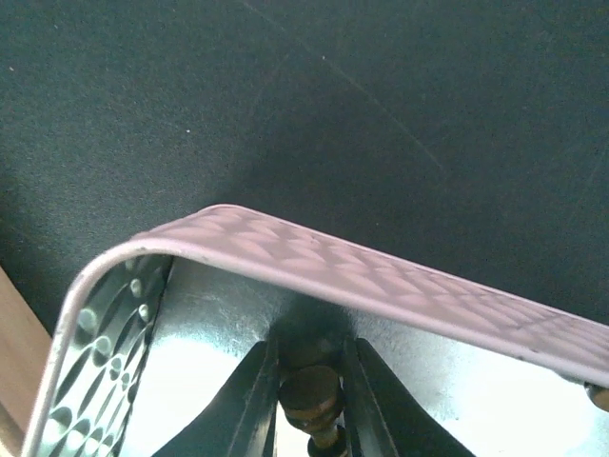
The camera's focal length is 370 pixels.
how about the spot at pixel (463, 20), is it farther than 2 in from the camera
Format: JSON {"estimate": true}
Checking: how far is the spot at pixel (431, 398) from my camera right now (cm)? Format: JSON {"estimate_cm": 10.1}
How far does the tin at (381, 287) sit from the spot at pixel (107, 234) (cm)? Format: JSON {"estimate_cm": 7.5}
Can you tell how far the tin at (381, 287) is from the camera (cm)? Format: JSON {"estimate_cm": 5.7}
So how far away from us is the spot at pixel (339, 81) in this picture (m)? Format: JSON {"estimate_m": 0.092}
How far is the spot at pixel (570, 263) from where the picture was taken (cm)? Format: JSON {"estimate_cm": 9.8}
